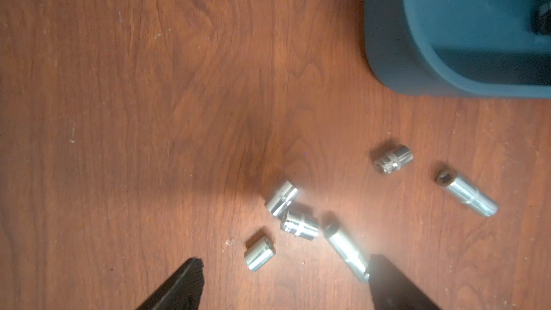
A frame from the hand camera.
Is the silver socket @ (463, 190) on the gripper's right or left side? right
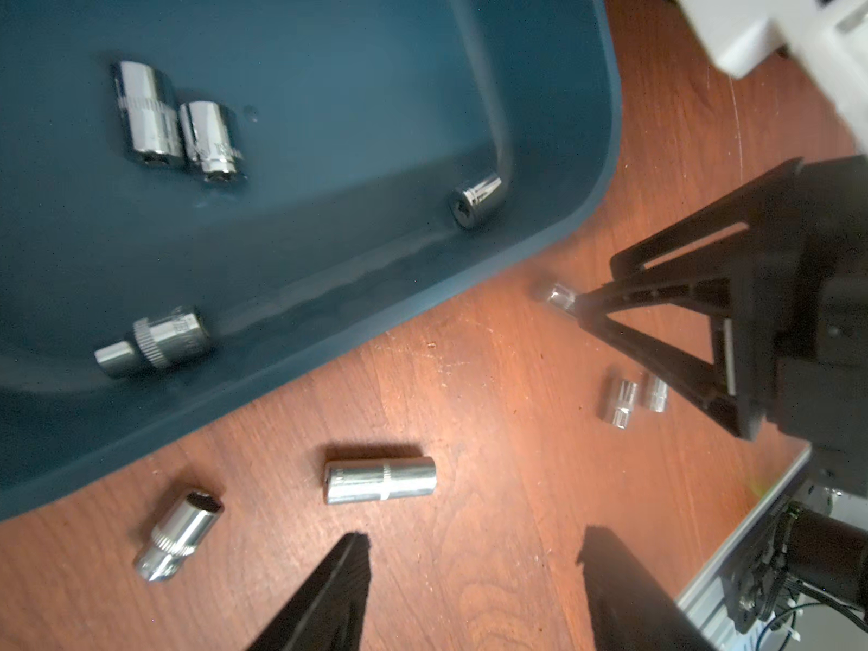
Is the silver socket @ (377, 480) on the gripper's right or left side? left
